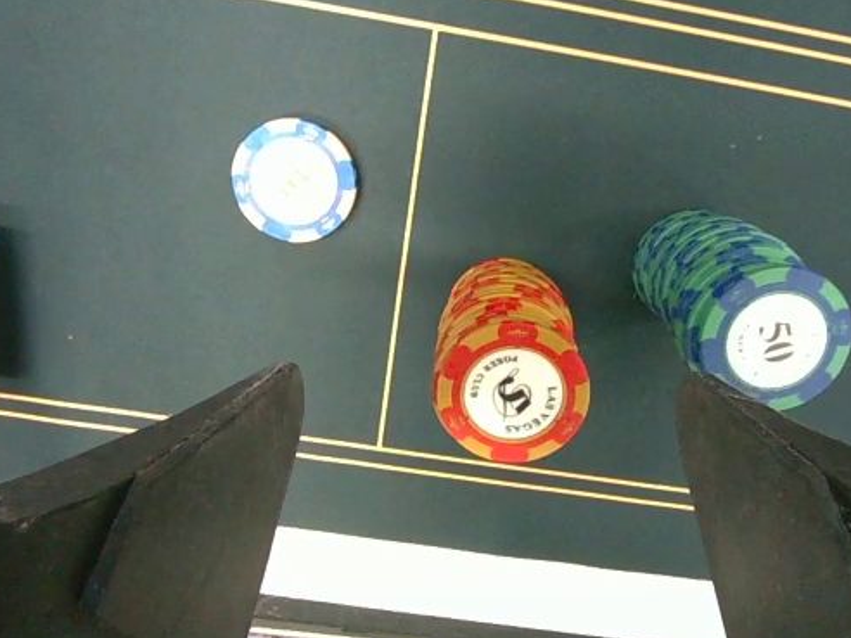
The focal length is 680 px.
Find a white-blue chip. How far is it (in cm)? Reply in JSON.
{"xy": [293, 172], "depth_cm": 21.9}
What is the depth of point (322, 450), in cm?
25.6
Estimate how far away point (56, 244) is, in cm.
23.1
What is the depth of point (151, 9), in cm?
21.0
